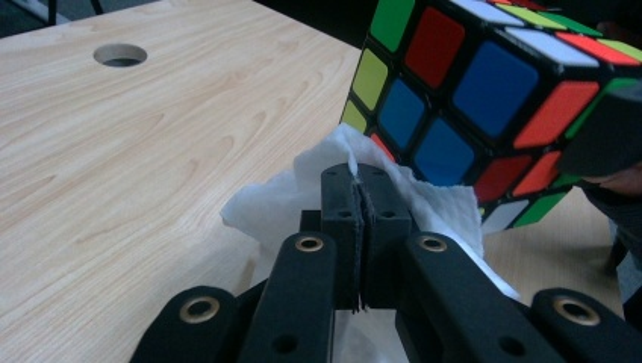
**What's the camera's distance to the crumpled white tissue located at x=294, y=201?
A. 54 millimetres
B. 133 millimetres
C. 85 millimetres
D. 207 millimetres**
B.

**What's the camera's distance to the spot at pixel x=217, y=147?
A. 848 millimetres
B. 282 millimetres
C. 489 millimetres**
B.

**What's the camera's distance to the spot at pixel x=370, y=301?
A. 80 millimetres
B. 116 millimetres**
A.

**What's the camera's distance to the spot at pixel x=617, y=251?
A. 291 millimetres
B. 169 millimetres**
A.

**What's the camera's distance to the spot at pixel x=102, y=324?
A. 245 millimetres
B. 175 millimetres**
B.

**What's the camera's distance to the spot at pixel x=132, y=82?
A. 151 millimetres
B. 317 millimetres**
B.

